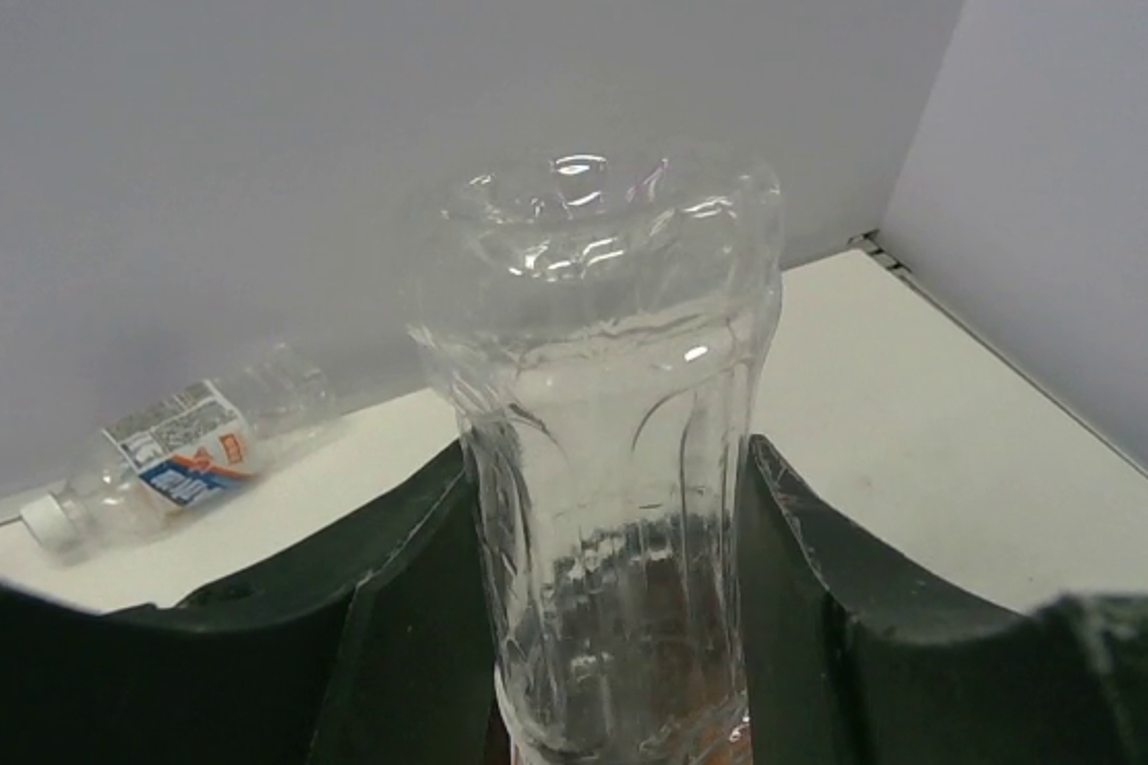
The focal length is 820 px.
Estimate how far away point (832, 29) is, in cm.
70.4
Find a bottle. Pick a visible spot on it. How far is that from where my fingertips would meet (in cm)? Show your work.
Where the fingertips would meet: pixel (624, 446), depth ~ 14.9 cm
Bottle: pixel (185, 451), depth ~ 51.6 cm
Forward = object depth - fingertip depth = 51.6 - 14.9 = 36.7 cm
Right of the fingertips ~ -29.3 cm
Down from the fingertips ~ 4.6 cm
Distance = sqrt(forward**2 + right**2 + down**2) = sqrt(36.7**2 + (-29.3)**2 + 4.6**2) = 47.2 cm
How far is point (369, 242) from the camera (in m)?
0.58
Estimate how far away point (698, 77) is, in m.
0.66
